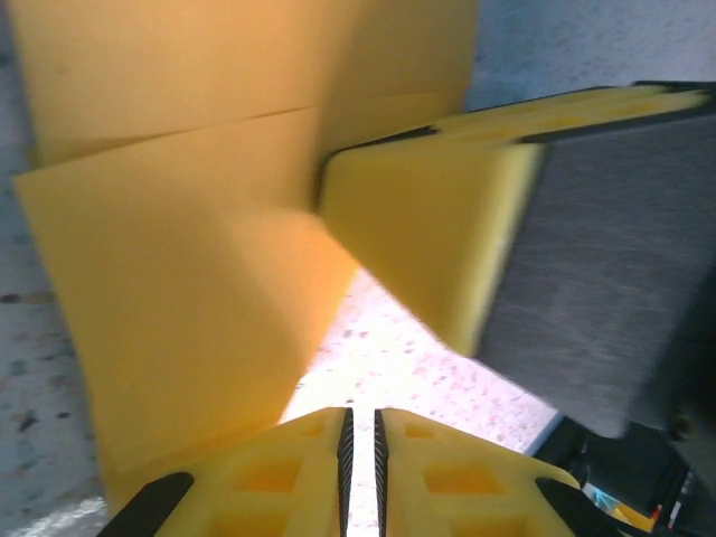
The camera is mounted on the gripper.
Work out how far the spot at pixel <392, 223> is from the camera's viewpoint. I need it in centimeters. 7.4 cm
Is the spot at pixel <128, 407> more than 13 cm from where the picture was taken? no
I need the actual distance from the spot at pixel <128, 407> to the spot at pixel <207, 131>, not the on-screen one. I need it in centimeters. 4.8 cm
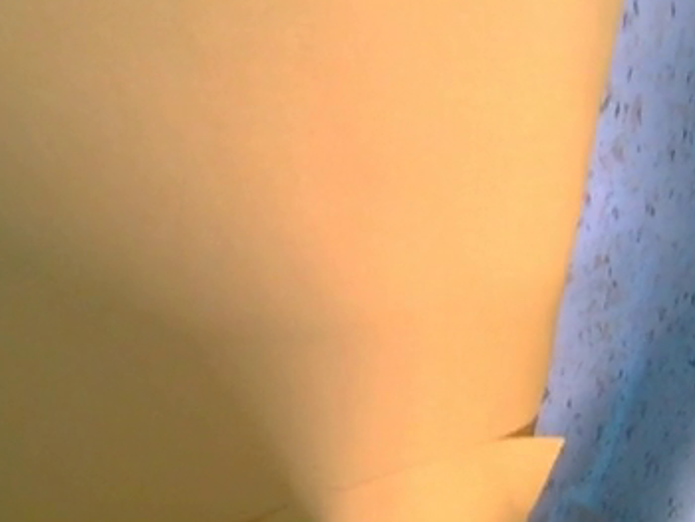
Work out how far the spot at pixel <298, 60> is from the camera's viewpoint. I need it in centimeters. 7.2 cm
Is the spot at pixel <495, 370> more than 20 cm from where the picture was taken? no
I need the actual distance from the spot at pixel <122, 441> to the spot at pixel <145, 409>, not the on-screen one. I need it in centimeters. 0.3 cm
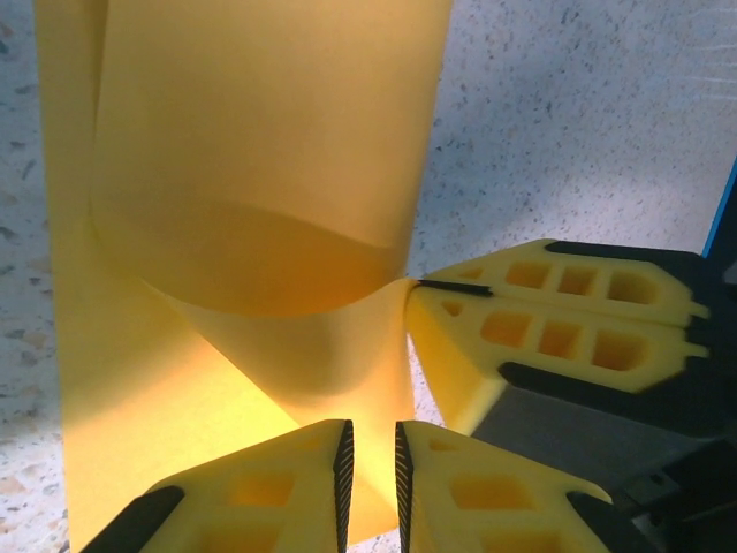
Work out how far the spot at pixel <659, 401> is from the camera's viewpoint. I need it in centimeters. 8.3 cm
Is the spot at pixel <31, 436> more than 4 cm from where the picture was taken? yes
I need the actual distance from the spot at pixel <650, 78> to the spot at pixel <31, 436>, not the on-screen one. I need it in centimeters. 29.8 cm
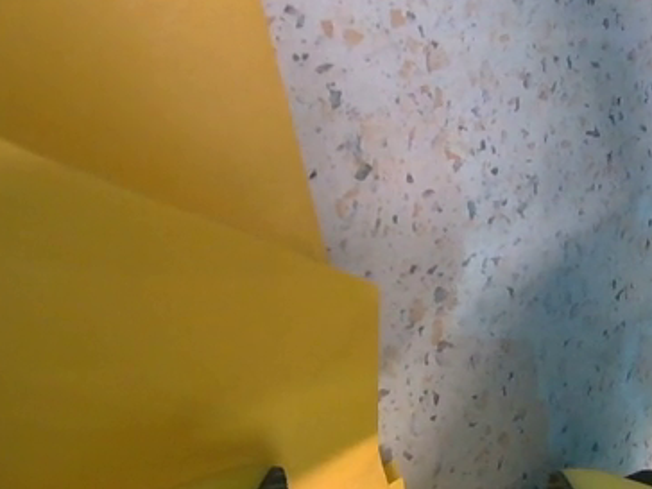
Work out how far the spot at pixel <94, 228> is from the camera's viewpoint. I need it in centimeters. 7.6 cm
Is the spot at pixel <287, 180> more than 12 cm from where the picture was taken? no
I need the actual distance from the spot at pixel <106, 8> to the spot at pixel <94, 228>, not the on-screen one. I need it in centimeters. 2.3 cm
